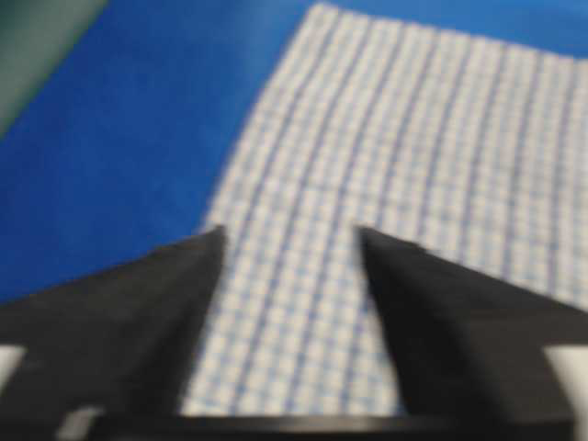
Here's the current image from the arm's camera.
Q1. Pixel (76,186) vs pixel (176,45), which is nearer the lens? Reply in plain English.
A1. Pixel (76,186) is closer to the camera.

Q2. Please give distance of pixel (176,45) from pixel (525,224). No need to be exact. Reply in plain English.
A2. My estimate is 27 cm.

Q3. In this image, which is closer: pixel (82,34) or pixel (525,224)? Reply in plain English.
A3. Looks like pixel (525,224).

